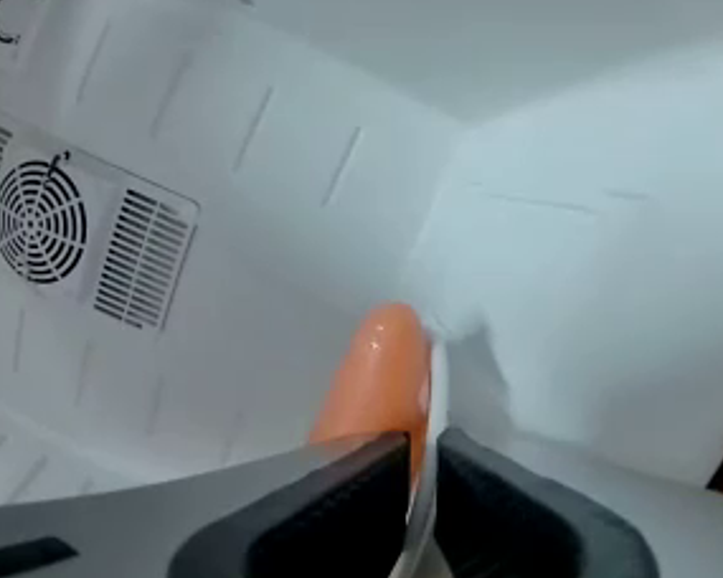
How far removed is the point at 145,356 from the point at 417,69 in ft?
0.835

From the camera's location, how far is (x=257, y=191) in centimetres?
23.4

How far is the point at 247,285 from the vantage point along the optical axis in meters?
0.250

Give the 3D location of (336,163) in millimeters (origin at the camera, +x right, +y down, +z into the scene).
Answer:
(-17, -78, 231)

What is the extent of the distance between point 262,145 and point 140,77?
9.0cm

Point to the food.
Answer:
(379, 376)

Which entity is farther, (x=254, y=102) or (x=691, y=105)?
(x=254, y=102)

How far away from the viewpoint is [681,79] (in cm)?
7.2

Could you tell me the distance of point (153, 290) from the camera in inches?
9.71

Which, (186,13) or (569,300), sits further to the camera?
(186,13)

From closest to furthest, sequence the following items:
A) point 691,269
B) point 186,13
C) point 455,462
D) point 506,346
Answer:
point 691,269 < point 455,462 < point 506,346 < point 186,13

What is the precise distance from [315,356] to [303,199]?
0.348 feet

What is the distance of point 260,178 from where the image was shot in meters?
0.231

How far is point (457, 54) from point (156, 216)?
0.202m

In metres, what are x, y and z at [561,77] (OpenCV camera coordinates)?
(0.074, -0.079, 0.117)

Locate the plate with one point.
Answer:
(419, 523)

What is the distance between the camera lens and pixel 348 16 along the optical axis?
0.151 m

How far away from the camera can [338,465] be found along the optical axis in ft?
0.301

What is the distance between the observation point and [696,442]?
0.180 feet
